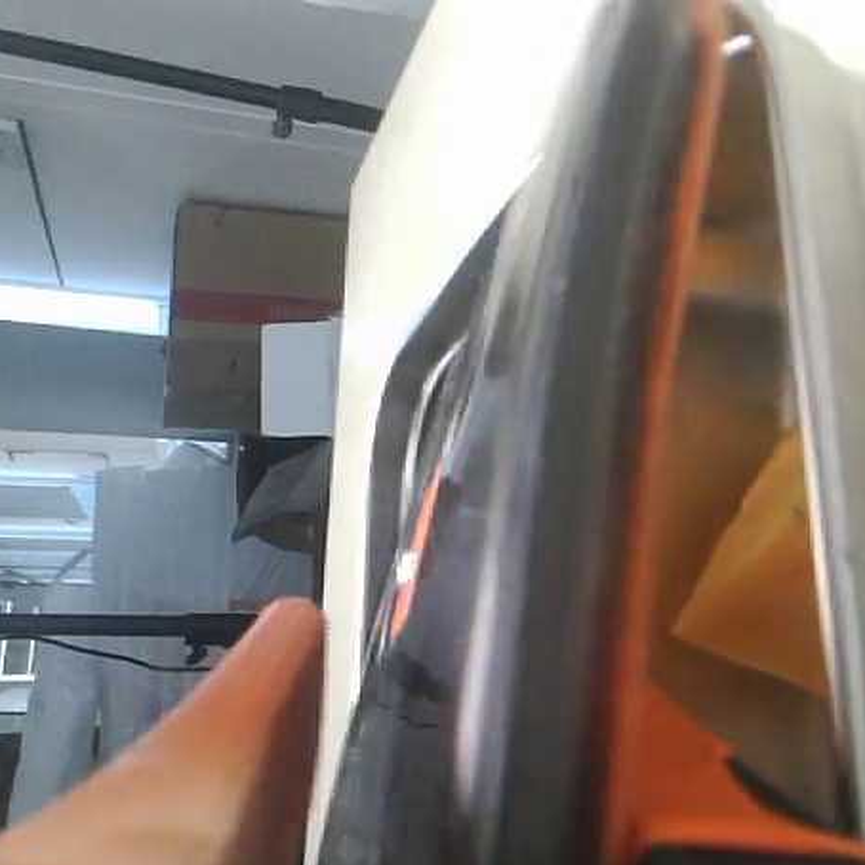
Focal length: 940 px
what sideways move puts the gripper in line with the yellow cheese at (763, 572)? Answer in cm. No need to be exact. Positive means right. +5
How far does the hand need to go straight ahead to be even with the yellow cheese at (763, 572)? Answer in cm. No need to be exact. 2
